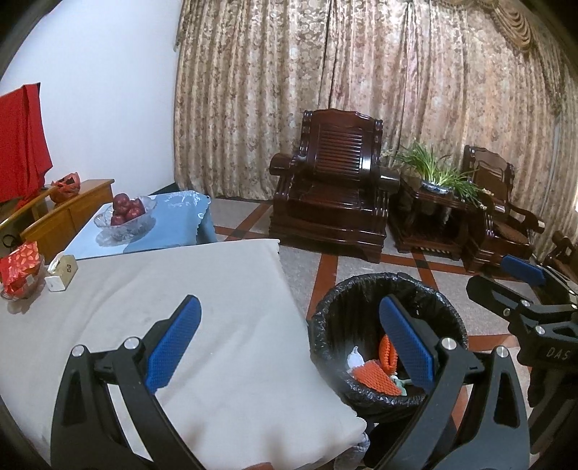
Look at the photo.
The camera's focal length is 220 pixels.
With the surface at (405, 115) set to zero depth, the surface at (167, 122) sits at 0.44 m.
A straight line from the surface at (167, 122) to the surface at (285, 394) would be 2.74 m long.
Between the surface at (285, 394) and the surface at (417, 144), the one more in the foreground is the surface at (285, 394).
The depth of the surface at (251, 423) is 0.23 m.
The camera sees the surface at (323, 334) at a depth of 0.36 m.
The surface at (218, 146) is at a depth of 2.19 m.
